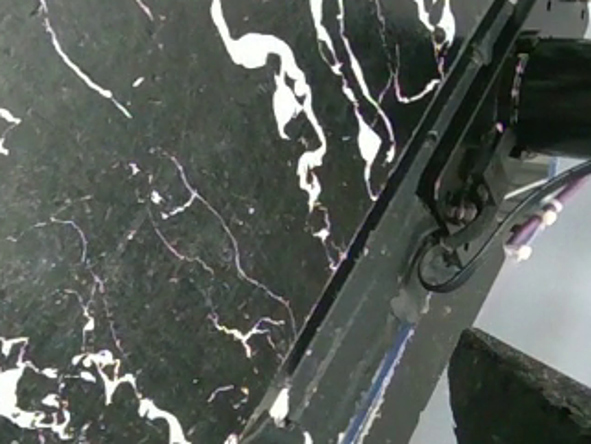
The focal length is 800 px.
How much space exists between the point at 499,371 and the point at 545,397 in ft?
0.06

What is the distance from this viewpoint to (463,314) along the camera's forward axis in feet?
1.48

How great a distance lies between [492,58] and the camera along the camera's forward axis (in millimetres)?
425

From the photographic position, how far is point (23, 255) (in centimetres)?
20.9

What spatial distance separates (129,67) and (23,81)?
3.7 cm

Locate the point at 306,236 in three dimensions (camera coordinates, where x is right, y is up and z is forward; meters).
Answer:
(0.004, -0.006, 0.318)

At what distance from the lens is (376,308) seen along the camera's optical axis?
0.38 meters

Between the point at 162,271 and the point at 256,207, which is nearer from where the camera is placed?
the point at 162,271

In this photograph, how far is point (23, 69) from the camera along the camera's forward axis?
201mm

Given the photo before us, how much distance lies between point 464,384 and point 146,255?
5.18 inches

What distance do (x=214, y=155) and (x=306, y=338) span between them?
10.1 centimetres

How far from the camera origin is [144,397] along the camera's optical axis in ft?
0.84

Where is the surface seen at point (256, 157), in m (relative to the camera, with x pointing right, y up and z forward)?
(-0.014, 0.023, 0.283)

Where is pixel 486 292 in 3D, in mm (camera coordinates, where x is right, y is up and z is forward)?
(110, -41, 477)

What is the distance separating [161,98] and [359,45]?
0.11 meters

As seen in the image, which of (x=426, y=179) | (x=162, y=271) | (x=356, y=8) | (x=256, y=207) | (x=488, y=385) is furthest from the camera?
(x=426, y=179)

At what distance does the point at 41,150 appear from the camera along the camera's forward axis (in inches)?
8.25

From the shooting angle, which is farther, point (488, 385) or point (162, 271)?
point (162, 271)

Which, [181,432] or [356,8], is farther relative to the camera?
[356,8]

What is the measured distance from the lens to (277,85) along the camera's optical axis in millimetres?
287

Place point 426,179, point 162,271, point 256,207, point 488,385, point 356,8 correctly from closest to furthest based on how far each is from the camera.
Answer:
point 488,385, point 162,271, point 256,207, point 356,8, point 426,179

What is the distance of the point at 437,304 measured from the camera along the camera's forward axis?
0.42 meters
